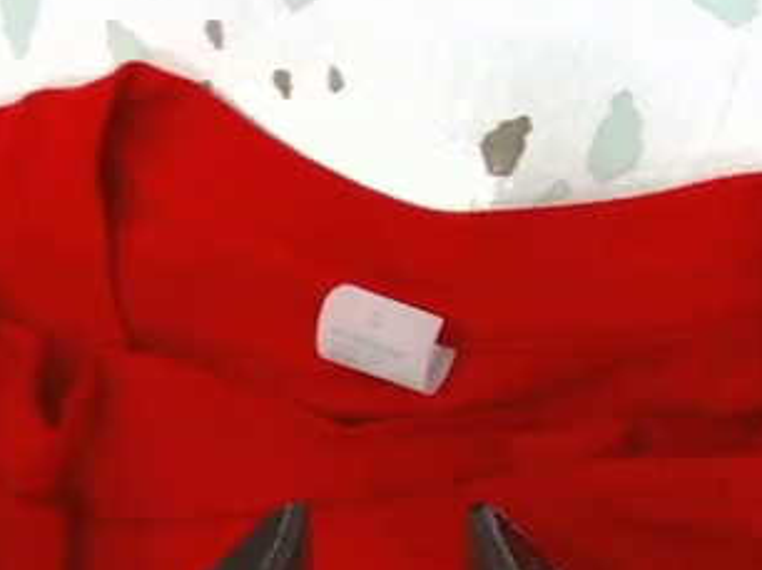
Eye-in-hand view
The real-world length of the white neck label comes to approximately 2.8cm.
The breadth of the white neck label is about 1.5cm.
